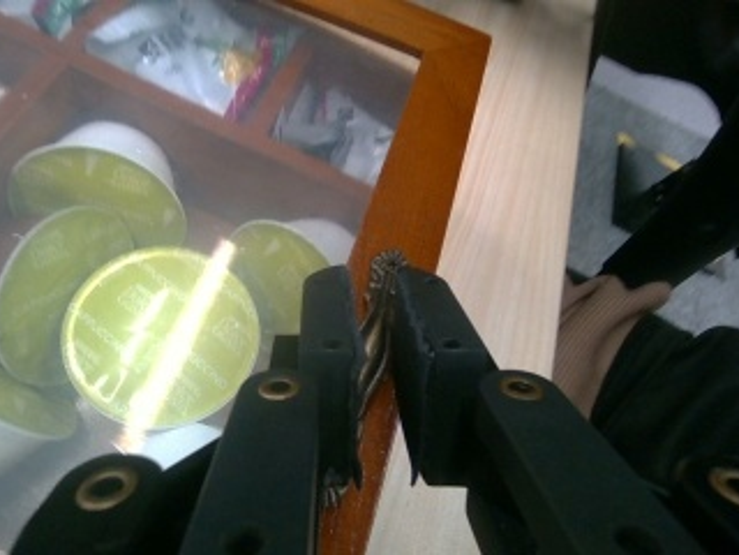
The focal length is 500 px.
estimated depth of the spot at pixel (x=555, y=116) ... 31.5cm.
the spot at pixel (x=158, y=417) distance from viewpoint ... 11.0cm.
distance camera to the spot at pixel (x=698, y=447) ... 27.0cm.
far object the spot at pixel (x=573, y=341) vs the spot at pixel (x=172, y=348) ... The spot at pixel (x=573, y=341).
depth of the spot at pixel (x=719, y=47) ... 30.1cm.
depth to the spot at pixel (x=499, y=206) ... 26.6cm.
